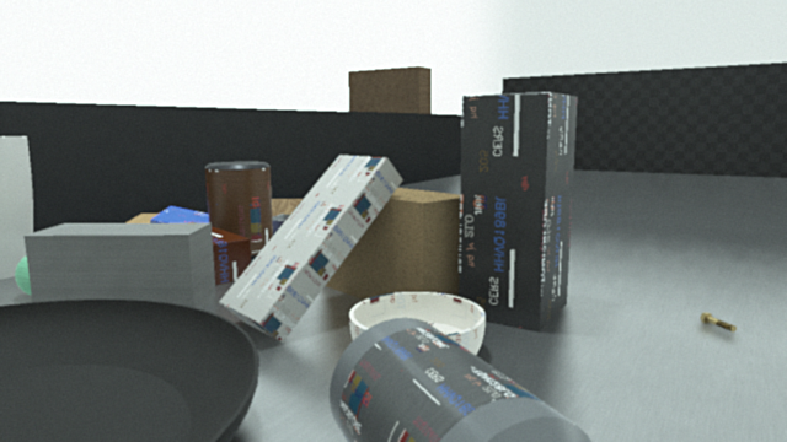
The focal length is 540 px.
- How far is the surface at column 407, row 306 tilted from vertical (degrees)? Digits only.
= 6
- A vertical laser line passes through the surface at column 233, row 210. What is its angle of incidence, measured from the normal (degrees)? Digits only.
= 90
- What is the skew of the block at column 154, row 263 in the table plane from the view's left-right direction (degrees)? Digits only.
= 0
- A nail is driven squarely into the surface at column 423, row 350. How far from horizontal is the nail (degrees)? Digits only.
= 83
